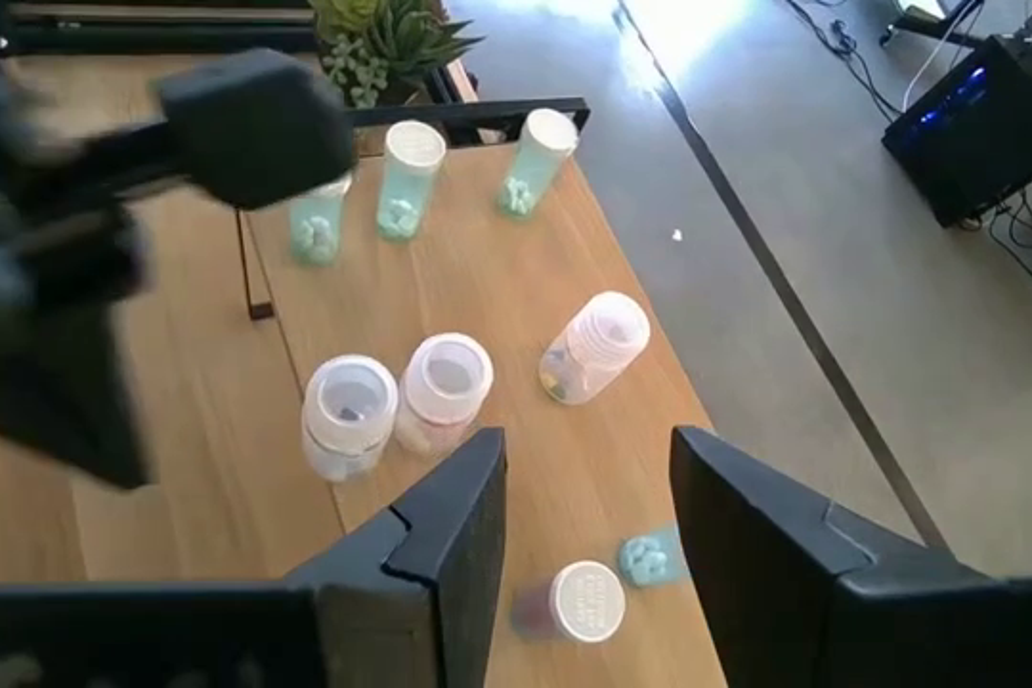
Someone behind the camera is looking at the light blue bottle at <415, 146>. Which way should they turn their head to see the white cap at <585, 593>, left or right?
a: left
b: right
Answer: b
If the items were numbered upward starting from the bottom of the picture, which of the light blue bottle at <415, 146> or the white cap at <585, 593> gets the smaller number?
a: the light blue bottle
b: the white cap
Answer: b
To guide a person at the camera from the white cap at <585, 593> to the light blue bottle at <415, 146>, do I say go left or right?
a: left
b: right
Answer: a
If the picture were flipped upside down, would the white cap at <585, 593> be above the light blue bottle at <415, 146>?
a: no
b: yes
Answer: b
